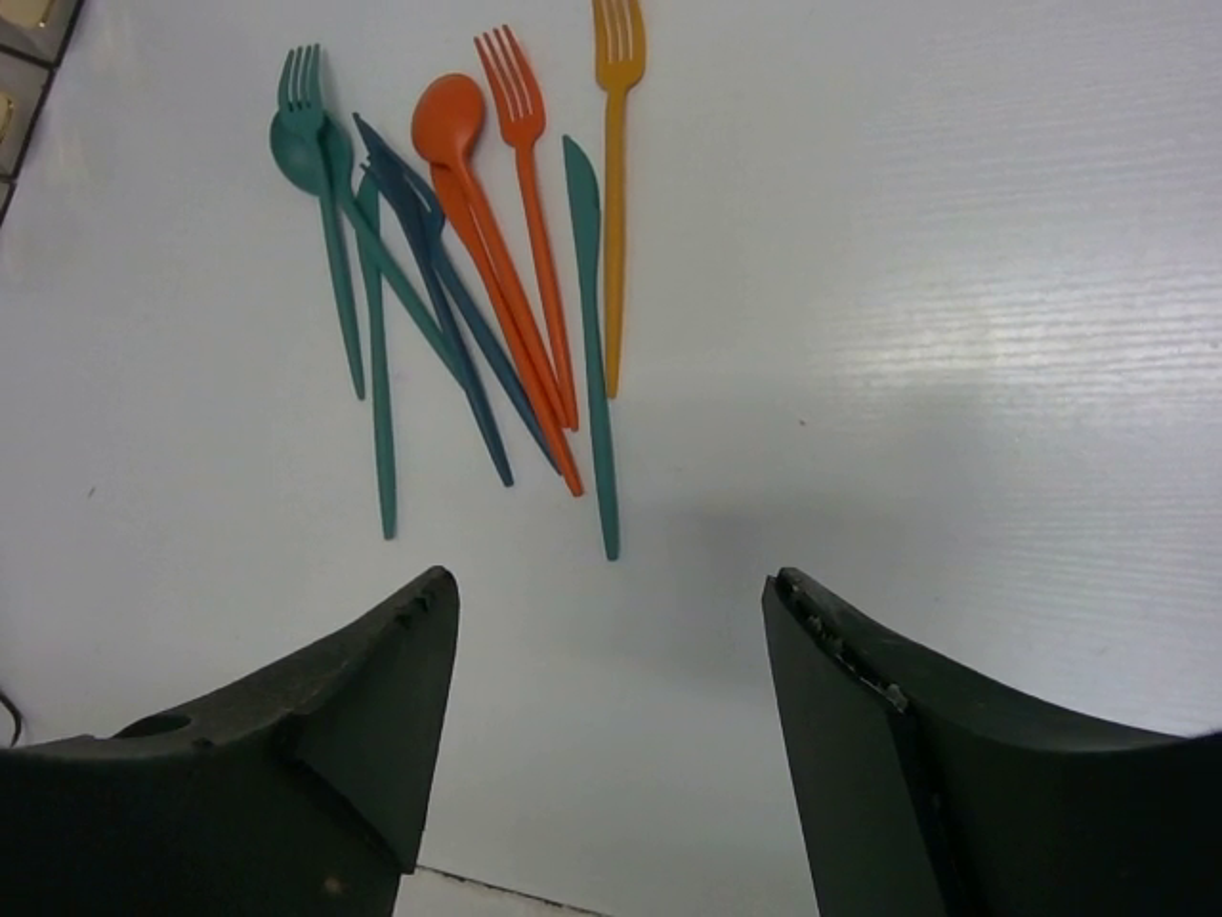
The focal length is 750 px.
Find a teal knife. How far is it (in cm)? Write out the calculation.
Pixel: (583, 186)
Edges: (579, 148), (618, 555)
Size in pixels = √((618 − 579)² + (555 − 148)²) = 409 px
Physical size ≈ 18.0 cm
Depth = focal length × physical size / size in pixels = 750 × 18.0 / 409 = 33.0 cm
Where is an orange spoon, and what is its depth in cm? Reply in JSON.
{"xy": [447, 123], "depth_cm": 34.1}
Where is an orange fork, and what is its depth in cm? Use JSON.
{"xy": [510, 77], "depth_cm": 33.5}
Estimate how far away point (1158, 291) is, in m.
0.252
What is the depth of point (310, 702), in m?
0.081
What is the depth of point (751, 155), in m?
0.300
